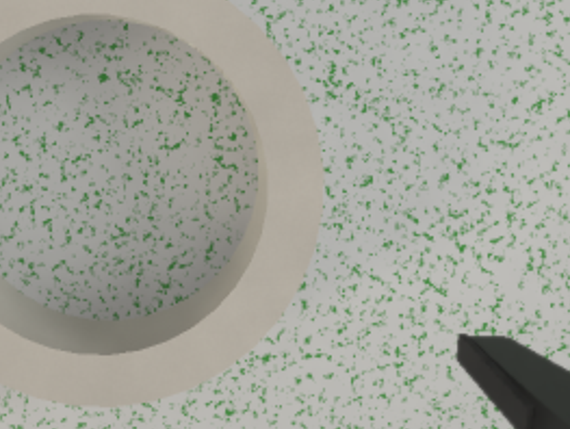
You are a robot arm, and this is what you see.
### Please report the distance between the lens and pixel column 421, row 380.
21.4 cm.

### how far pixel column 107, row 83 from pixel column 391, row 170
7.3 cm.

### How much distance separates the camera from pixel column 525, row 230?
21.0 cm.

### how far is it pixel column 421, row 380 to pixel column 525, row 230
4.5 cm.

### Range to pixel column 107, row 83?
19.0 cm.

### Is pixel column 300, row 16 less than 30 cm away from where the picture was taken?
Yes.

